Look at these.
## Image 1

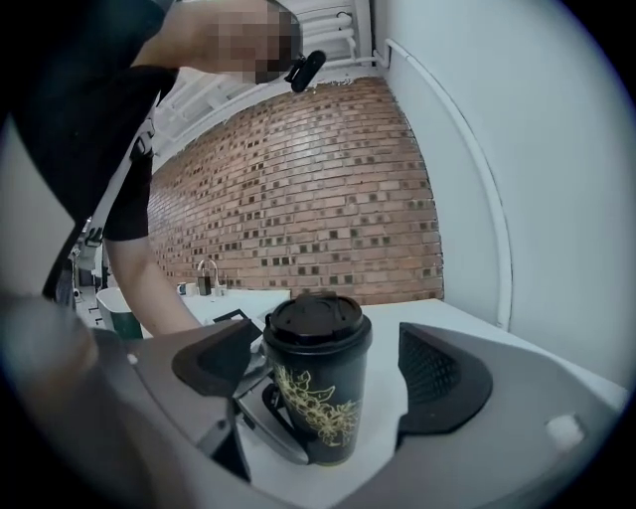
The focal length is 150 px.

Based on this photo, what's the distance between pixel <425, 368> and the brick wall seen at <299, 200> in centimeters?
88.2
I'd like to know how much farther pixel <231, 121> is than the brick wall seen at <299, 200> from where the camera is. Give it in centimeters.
22.1
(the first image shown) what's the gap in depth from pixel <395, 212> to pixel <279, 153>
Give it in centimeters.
17.2
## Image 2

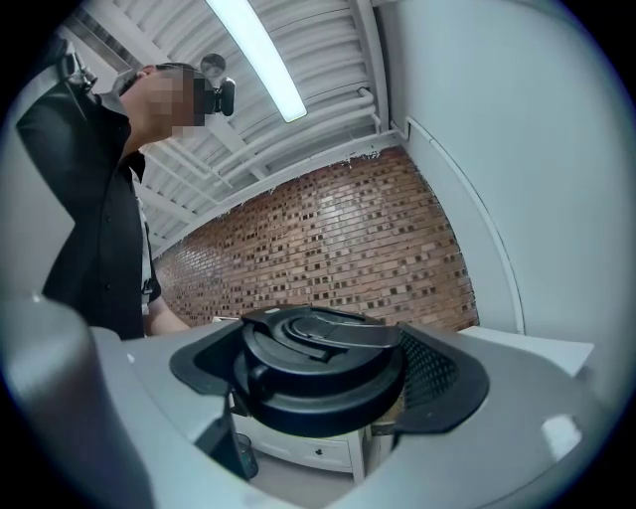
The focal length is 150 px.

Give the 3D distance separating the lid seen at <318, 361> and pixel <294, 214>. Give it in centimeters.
144.0
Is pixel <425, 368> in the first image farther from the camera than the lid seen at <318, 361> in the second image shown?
No.
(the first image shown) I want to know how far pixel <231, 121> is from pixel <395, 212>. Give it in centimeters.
168.8
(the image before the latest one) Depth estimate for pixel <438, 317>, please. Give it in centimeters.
43.3
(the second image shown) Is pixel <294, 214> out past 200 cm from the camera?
No.
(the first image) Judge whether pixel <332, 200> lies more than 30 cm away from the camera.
Yes.
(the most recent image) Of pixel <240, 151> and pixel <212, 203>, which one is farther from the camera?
pixel <212, 203>
